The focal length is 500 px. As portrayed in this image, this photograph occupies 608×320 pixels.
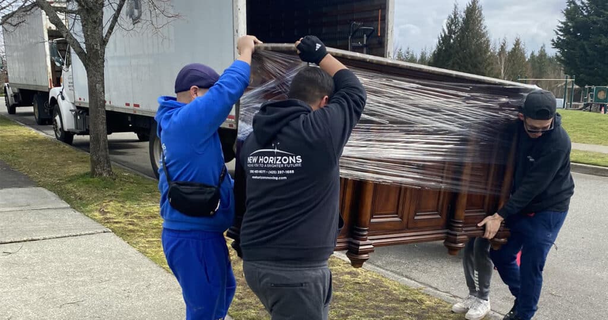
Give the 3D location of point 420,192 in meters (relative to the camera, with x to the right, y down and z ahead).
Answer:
(0.68, 0.19, 2.92)

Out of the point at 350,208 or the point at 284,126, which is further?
the point at 350,208

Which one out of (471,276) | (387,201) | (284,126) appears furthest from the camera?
(471,276)

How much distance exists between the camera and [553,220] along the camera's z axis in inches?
120

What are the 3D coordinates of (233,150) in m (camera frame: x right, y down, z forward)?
(-0.95, -0.13, 6.66)

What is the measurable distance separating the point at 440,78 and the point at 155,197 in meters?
5.02

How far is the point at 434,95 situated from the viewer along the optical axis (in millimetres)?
2814

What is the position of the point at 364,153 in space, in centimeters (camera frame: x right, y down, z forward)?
(33, -3, 267)

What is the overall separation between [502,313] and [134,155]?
9062mm

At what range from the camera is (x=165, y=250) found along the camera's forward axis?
2373 millimetres

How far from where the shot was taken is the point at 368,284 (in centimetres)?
416

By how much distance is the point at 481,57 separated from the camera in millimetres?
37281

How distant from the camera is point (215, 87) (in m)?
2.18

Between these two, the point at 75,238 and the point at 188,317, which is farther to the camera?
the point at 75,238

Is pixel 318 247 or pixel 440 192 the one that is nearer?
pixel 318 247

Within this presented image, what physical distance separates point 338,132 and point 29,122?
18.5 m

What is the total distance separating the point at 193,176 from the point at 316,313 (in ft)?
2.73

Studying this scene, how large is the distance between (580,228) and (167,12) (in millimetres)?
6275

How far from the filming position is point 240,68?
2.27 meters

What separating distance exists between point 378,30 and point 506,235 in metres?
4.44

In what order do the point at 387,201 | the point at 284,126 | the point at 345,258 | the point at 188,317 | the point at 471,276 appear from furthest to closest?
the point at 345,258 → the point at 471,276 → the point at 387,201 → the point at 188,317 → the point at 284,126

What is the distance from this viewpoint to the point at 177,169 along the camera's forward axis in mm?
2305

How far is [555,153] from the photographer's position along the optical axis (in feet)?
9.48
